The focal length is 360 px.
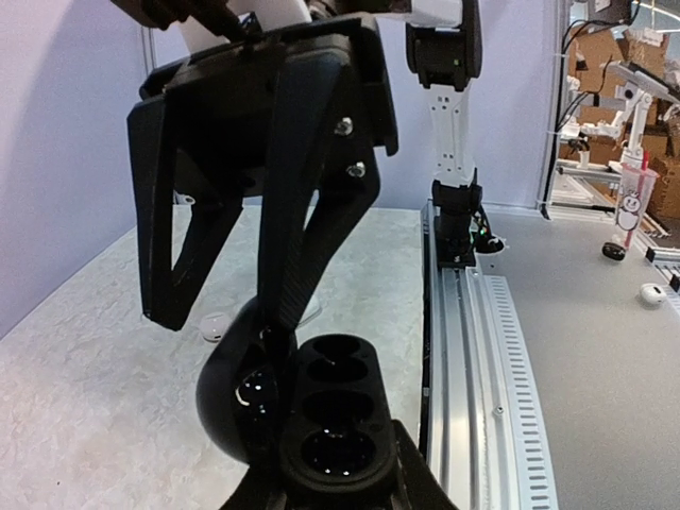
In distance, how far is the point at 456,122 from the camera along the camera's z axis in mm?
475

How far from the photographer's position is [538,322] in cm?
46.2

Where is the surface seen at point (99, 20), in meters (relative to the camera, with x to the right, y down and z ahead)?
(-0.566, -0.546, 0.613)

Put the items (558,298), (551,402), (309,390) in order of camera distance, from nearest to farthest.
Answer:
(309,390) < (551,402) < (558,298)

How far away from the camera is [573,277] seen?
549 mm

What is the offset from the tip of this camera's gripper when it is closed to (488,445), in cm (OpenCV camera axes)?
(15.3, 14.5, 21.5)

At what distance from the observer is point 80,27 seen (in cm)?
56.4

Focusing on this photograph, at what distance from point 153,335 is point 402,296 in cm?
37.9

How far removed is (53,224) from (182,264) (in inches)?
28.19

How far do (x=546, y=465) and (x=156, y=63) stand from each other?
1155mm

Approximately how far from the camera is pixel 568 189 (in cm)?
92.7

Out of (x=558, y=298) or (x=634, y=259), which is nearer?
(x=558, y=298)

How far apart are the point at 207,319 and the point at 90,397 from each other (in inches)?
8.16

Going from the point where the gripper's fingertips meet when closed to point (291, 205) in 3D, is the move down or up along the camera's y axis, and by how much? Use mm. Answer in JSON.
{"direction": "up", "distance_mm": 64}

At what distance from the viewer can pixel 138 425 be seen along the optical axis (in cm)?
33.9

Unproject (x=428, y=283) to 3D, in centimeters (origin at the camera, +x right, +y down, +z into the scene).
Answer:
(14.9, 5.4, 57.6)

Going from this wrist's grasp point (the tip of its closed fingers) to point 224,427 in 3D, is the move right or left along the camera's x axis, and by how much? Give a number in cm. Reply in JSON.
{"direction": "left", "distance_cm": 2.4}

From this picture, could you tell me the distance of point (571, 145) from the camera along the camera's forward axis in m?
1.06

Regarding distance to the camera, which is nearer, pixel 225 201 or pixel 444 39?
pixel 225 201

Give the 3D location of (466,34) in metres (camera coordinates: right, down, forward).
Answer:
(0.158, -0.261, 0.367)

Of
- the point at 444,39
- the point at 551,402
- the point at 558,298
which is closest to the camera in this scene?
the point at 551,402

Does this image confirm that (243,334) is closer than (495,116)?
Yes

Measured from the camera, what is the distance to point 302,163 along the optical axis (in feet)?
0.30

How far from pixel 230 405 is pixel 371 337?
0.41 m

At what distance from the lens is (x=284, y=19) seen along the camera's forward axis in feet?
0.43

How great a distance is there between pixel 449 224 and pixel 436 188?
0.08 metres

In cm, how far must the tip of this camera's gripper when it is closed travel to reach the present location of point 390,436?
3.0
